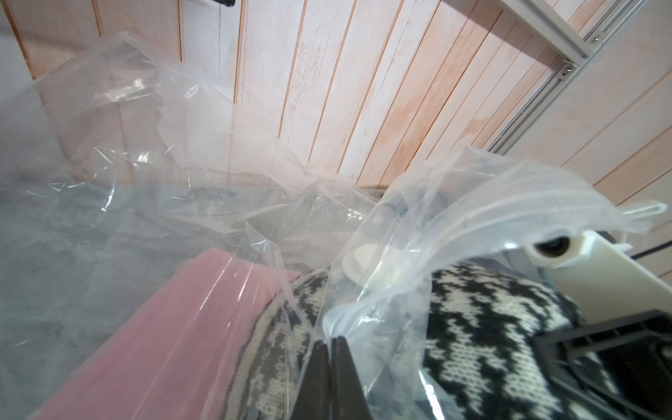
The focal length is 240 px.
The range from the camera to point (251, 43) is 12 inches.
Relative to the camera, the vacuum bag at (152, 145) sits at a depth of 13 inches.
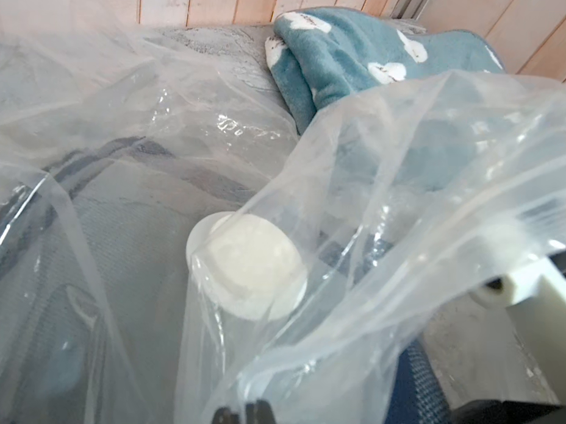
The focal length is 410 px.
The range from the camera to point (525, 6) is 23 inches.
Relative to the camera, point (415, 24) sits at a depth of 26 inches.
